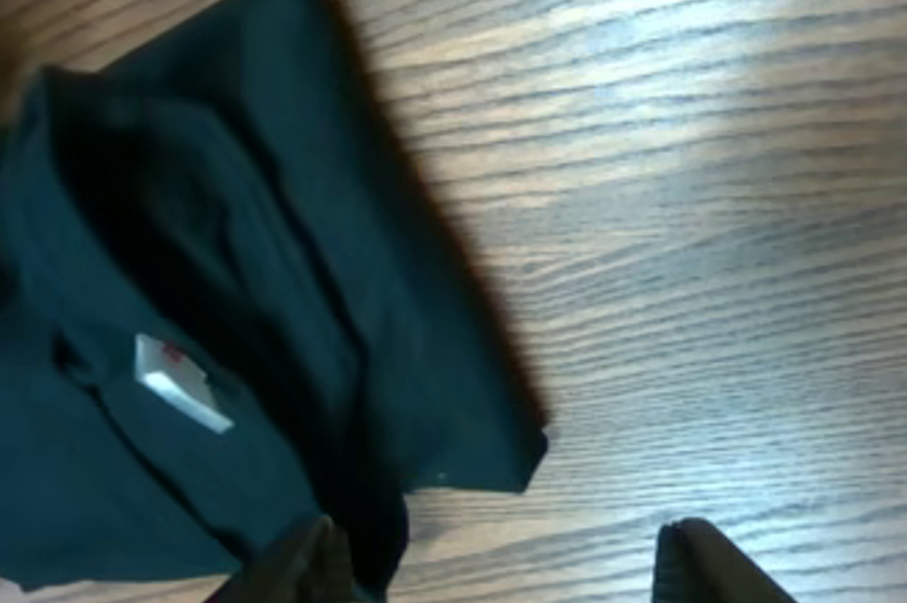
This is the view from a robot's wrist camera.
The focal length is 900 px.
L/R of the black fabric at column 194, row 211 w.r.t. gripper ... left
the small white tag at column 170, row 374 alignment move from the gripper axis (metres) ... left by 0.098 / down by 0.076
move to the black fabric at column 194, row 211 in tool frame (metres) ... left by 0.092 / down by 0.034 / forward by 0.176
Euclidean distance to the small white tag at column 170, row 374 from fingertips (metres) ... 0.197
